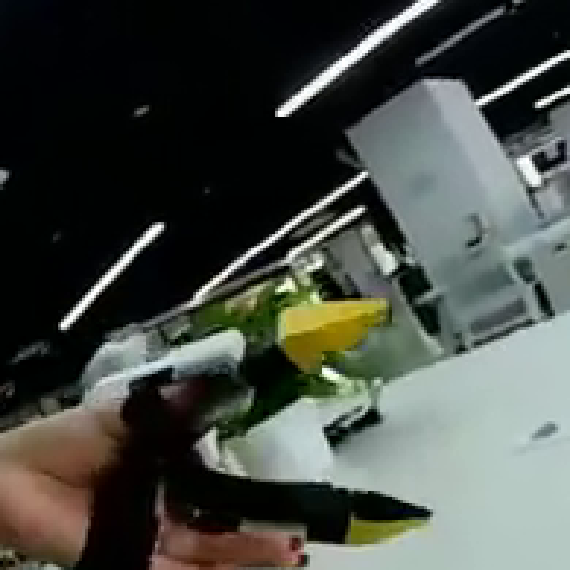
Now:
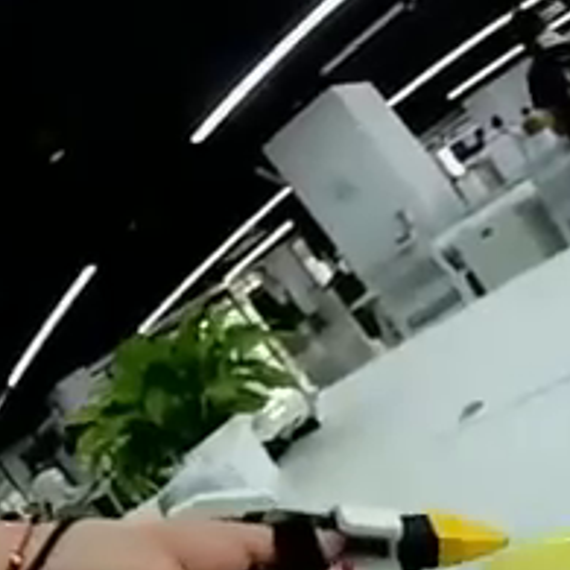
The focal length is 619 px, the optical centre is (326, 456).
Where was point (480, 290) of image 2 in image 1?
[549, 308]
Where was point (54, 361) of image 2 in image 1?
[108, 312]
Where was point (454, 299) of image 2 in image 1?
[520, 310]
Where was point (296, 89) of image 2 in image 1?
[388, 77]
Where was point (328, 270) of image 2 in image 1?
[394, 261]
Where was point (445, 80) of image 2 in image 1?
[536, 88]
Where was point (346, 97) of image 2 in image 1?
[436, 92]
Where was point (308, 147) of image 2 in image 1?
[391, 136]
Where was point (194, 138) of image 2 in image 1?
[279, 112]
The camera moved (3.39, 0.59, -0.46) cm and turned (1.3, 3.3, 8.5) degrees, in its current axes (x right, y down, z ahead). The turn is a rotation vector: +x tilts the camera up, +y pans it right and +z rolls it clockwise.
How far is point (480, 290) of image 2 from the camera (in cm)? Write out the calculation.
Match in image 1: (549, 308)
Lens distortion: too large to triangulate
Depth by eye ≈ 333.6 cm
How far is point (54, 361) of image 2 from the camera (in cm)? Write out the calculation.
Match in image 1: (108, 312)
Lens distortion: too large to triangulate
Depth by eye ≈ 562.3 cm
